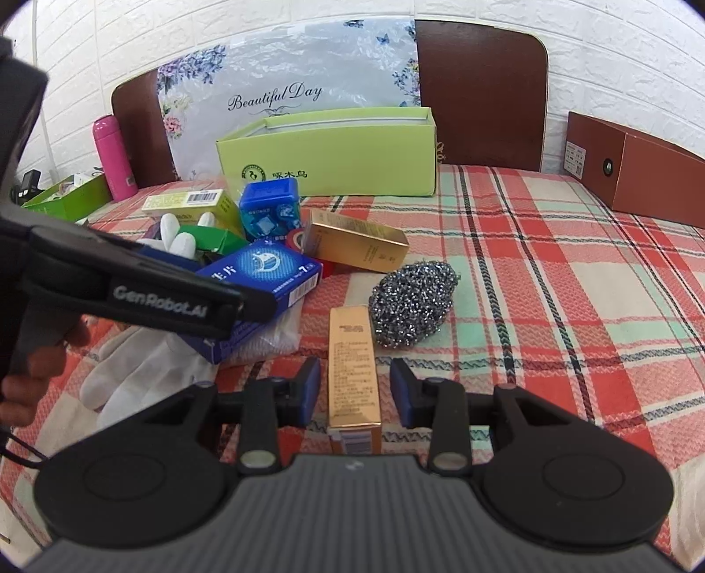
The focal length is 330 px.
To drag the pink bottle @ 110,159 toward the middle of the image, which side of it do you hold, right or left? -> right
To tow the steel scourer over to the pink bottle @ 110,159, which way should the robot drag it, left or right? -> left
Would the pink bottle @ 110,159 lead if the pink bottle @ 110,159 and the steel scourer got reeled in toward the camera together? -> no
